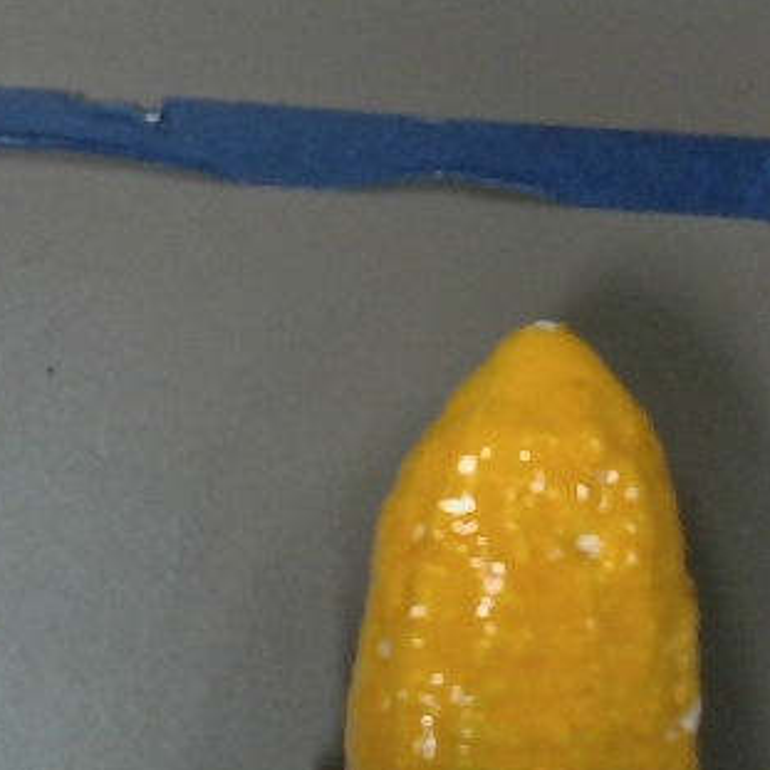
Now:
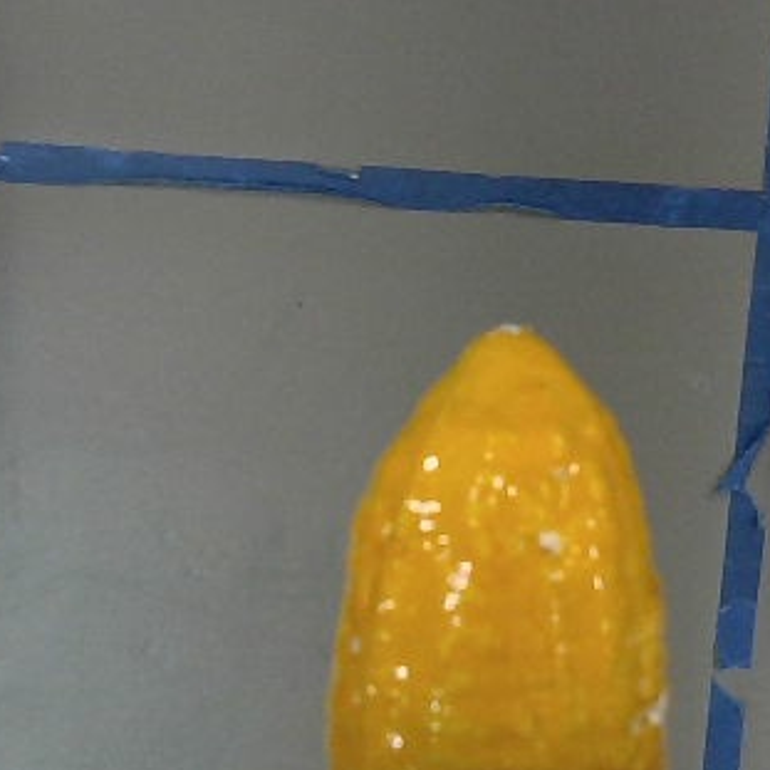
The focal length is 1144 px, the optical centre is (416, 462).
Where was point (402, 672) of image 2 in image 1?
moved
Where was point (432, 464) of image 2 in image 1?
moved
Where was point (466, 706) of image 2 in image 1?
moved
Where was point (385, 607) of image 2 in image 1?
moved
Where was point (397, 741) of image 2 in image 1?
moved
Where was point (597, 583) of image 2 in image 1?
moved
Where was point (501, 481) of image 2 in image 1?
moved
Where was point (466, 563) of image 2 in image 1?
moved
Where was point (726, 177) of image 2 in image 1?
out of view
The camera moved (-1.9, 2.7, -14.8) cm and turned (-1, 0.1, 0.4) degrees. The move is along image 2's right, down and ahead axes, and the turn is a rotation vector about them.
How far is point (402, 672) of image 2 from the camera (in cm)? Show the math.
Same point in image 1: it moved, so can't triangulate
Depth by eye ≈ 12.8 cm
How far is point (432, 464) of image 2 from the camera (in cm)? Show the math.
Same point in image 1: it moved, so can't triangulate
Depth by eye ≈ 13.3 cm
